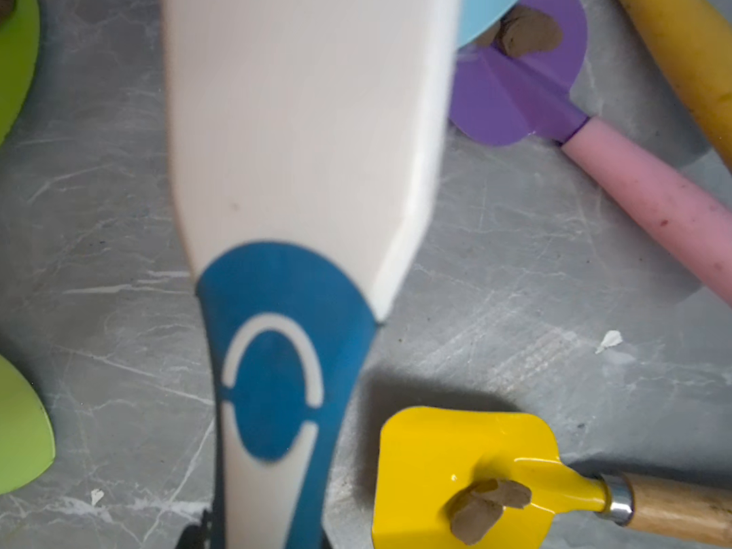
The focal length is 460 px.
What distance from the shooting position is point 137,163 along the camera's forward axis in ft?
0.624

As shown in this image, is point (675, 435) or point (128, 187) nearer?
point (128, 187)

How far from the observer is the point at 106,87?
18.7 cm

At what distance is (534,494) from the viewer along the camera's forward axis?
0.226 metres

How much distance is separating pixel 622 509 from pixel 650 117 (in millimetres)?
162

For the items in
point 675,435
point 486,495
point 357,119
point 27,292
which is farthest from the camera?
point 675,435

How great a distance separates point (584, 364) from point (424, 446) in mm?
86

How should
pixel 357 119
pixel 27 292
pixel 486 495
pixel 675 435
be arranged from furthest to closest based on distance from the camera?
pixel 675 435 → pixel 486 495 → pixel 27 292 → pixel 357 119

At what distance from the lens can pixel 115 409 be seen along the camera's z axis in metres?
0.190

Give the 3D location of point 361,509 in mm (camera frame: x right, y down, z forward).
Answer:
(-4, 104, 218)

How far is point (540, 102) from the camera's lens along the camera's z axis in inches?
8.80

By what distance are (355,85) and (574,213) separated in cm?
21.4

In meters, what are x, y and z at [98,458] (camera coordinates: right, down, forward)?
(-0.124, 0.081, 0.188)

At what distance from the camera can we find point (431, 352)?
224 mm

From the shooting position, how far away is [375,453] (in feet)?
0.717

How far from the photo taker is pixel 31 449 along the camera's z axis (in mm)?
176

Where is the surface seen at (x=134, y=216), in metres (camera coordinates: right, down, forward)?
(-0.105, -0.025, 0.190)

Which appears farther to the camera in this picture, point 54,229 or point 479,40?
point 479,40

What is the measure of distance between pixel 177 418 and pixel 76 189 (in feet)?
0.357

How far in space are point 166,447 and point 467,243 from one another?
0.540ft

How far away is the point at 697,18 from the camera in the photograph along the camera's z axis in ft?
0.715

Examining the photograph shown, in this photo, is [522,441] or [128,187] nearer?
[128,187]

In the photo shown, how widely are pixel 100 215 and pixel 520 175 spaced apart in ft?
0.628
